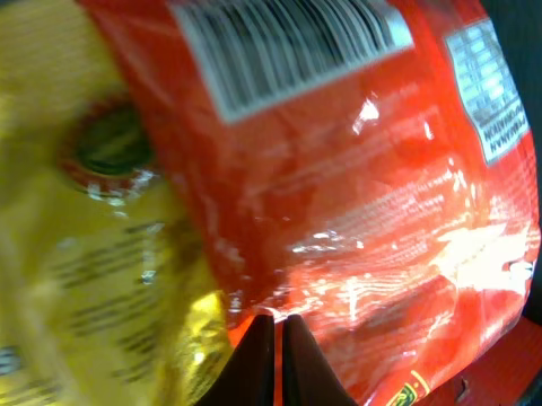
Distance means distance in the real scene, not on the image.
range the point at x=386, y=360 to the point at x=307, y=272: 37 millimetres
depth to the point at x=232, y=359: 69 millimetres
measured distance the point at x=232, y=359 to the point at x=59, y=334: 43 millimetres
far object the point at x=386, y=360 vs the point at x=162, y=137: The point at x=386, y=360
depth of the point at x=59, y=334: 82 millimetres
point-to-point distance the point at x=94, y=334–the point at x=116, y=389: 14 millimetres
